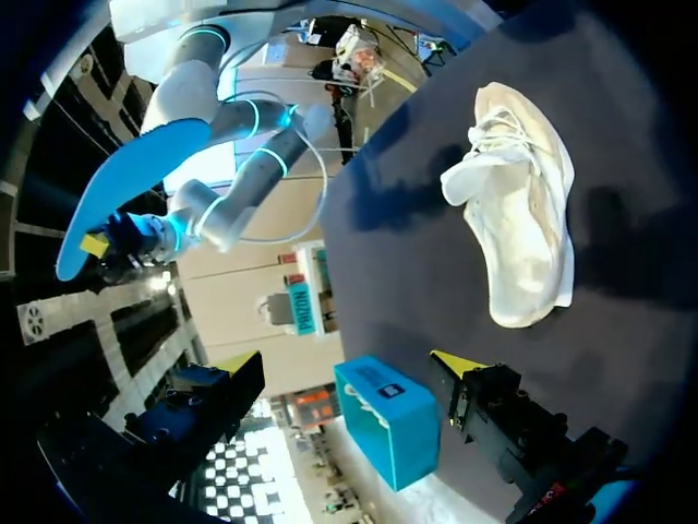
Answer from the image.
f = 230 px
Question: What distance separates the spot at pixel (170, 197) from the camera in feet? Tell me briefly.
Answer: The depth is 5.1 ft.

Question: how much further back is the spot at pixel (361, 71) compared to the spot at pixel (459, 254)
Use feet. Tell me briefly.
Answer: That's about 3.9 ft.

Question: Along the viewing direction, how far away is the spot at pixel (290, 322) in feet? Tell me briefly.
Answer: Looks like 6.0 ft.

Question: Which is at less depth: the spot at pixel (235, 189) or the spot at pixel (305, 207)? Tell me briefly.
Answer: Closer: the spot at pixel (235, 189)

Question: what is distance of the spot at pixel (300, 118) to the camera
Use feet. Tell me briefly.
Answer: Roughly 1.5 ft from the viewpoint.

